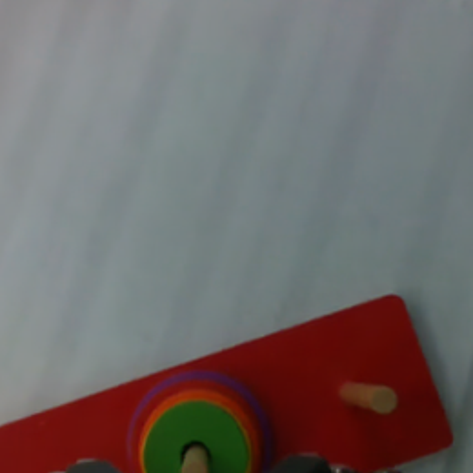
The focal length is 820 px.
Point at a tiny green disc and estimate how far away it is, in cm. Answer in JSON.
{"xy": [199, 422], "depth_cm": 27.0}
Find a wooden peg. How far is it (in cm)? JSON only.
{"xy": [364, 395], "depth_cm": 25.7}
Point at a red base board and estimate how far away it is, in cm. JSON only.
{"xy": [357, 346], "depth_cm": 30.5}
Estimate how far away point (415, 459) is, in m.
0.302
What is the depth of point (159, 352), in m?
0.316
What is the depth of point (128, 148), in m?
0.325
